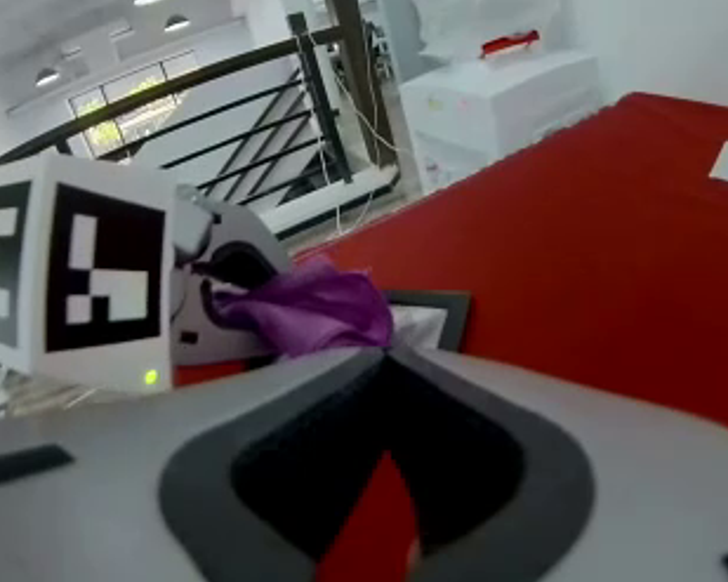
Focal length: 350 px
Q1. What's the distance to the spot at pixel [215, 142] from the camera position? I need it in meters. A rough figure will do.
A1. 2.21

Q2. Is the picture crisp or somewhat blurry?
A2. Somewhat blurry

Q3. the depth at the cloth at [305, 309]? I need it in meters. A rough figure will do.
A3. 0.23

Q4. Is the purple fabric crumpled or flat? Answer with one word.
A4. Crumpled

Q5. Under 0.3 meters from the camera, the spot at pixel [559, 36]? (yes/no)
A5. No

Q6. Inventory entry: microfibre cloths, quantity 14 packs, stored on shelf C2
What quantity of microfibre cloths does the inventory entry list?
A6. 14 packs

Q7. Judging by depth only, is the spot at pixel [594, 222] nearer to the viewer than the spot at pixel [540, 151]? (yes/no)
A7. Yes

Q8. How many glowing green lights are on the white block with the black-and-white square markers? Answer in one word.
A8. One

